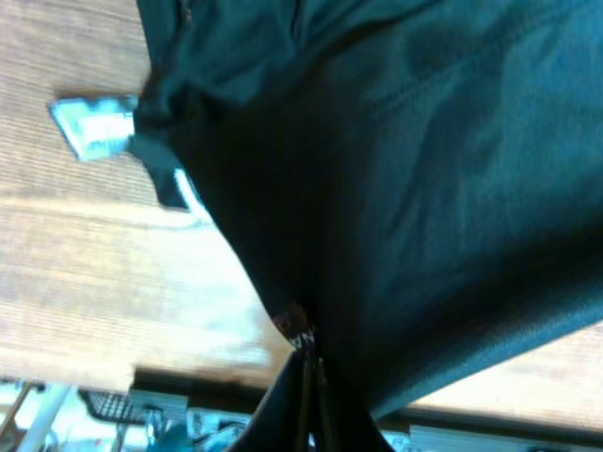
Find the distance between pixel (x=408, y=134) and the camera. about 17.4 cm
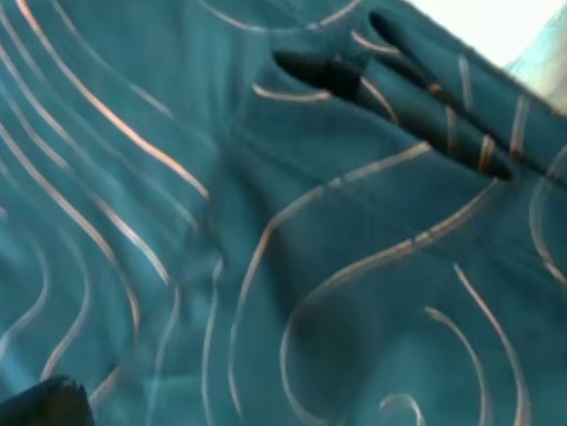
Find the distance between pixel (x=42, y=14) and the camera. about 18.1 cm
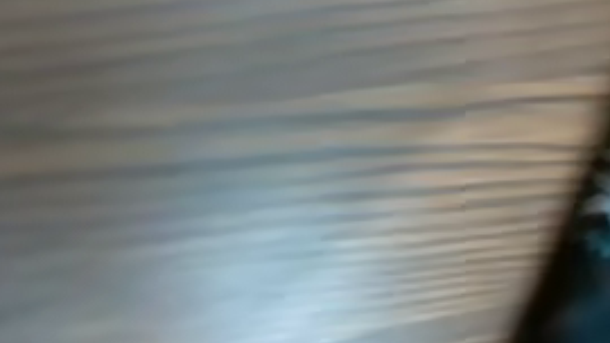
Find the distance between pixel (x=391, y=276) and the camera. about 20.1 cm
